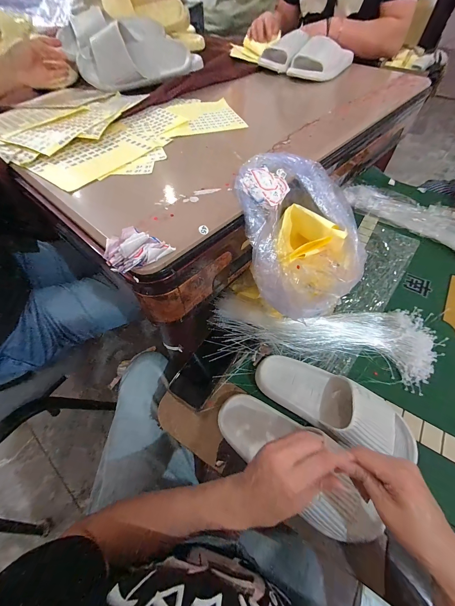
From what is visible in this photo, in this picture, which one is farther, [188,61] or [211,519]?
[188,61]

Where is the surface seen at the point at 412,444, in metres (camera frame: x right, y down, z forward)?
(0.283, 0.216, 0.382)

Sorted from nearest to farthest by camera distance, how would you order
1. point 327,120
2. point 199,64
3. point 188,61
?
point 327,120 < point 188,61 < point 199,64

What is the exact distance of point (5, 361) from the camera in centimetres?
47.2

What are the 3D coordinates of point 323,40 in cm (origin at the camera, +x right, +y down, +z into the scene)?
(25.9, -71.0, 67.6)

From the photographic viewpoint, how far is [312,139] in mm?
462

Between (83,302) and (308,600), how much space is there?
618mm

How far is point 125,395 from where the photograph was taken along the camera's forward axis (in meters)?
0.513

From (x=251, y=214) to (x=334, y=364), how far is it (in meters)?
0.323

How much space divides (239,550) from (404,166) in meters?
2.707

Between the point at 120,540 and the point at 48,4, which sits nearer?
the point at 120,540

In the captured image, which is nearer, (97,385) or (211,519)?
(211,519)

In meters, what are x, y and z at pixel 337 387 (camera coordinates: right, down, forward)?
(0.191, 0.146, 0.433)

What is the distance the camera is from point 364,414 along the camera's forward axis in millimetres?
372

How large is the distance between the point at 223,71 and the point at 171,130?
1.186 ft

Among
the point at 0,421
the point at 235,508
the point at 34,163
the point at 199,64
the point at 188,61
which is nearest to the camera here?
the point at 235,508

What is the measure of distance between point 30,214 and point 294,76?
77.0cm

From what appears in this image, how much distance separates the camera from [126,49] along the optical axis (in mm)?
576

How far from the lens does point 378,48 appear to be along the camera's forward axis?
0.790 metres

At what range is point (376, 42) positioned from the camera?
0.779 m

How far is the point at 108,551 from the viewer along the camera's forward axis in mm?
293

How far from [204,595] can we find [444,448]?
40.7cm

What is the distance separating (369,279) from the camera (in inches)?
23.31
